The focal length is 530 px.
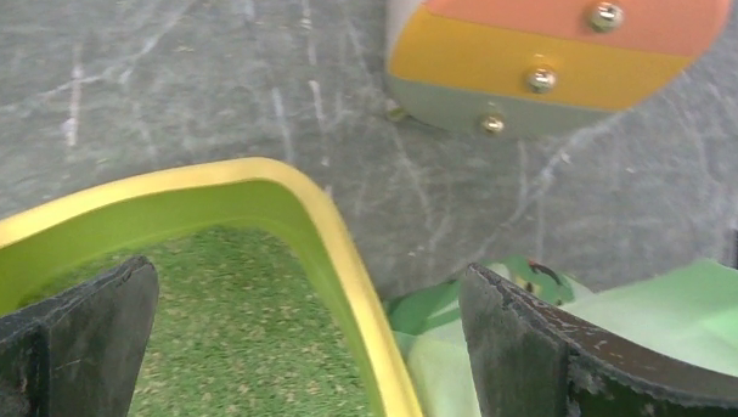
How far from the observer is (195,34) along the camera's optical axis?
1.655 ft

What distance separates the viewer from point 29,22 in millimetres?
465

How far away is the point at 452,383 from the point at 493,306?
0.23 meters

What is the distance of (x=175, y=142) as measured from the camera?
465 millimetres

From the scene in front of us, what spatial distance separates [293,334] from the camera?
0.42 m

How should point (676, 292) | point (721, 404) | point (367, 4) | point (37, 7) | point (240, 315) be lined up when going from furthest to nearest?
1. point (367, 4)
2. point (37, 7)
3. point (240, 315)
4. point (676, 292)
5. point (721, 404)

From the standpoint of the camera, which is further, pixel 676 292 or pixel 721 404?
pixel 676 292

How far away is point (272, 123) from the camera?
496mm

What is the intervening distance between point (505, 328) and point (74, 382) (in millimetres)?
87

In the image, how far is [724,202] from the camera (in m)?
0.61

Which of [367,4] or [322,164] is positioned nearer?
[322,164]

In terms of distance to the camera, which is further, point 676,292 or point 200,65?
point 200,65

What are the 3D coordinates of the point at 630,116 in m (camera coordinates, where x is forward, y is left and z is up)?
(0.613, -0.293, 0.104)

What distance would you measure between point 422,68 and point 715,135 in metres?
0.42

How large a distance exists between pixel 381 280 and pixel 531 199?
183 mm

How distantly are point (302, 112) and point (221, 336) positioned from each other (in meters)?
0.23

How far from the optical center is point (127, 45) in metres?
0.48

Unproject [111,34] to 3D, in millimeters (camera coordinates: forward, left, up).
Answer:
(482, 247, 167)

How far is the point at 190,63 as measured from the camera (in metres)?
0.49

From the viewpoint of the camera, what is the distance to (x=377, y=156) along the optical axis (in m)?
0.51

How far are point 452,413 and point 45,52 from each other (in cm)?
46.2

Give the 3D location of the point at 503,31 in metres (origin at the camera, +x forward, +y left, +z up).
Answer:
(0.375, -0.094, 0.125)

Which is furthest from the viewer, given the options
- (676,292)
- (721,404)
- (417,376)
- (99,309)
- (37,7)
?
(37,7)
